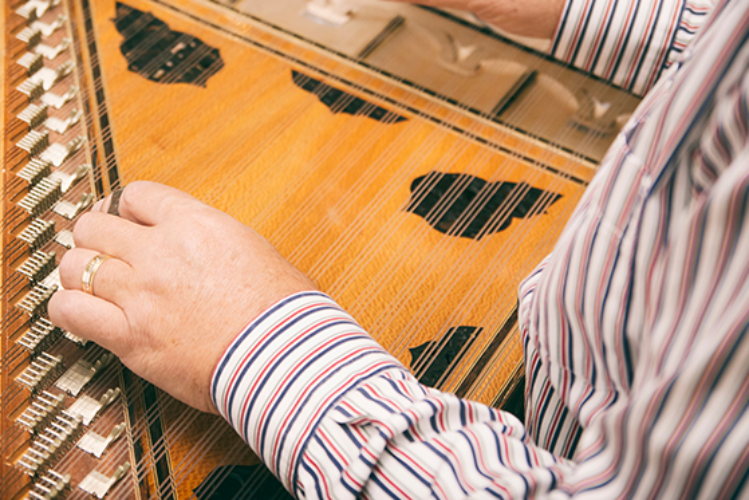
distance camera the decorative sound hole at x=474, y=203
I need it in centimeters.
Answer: Estimated at 47.6 cm.
